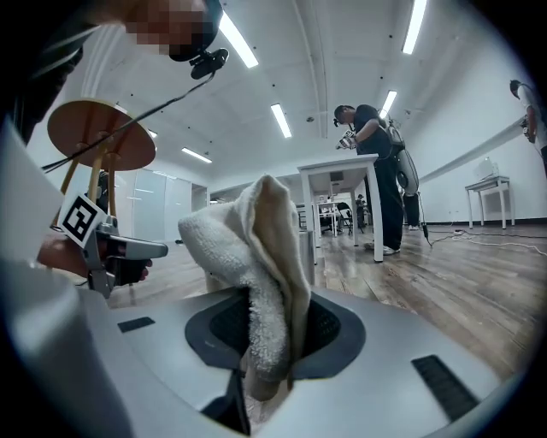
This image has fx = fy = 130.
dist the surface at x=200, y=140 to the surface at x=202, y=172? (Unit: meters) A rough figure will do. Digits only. 1.6
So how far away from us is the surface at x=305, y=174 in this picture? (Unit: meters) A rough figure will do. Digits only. 0.9
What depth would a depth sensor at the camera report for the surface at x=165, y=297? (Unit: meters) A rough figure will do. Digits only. 0.4
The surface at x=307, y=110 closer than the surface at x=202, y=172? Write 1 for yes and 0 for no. 1
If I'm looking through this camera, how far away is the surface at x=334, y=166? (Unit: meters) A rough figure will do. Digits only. 0.9
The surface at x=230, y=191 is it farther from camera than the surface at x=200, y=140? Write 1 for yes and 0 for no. 1
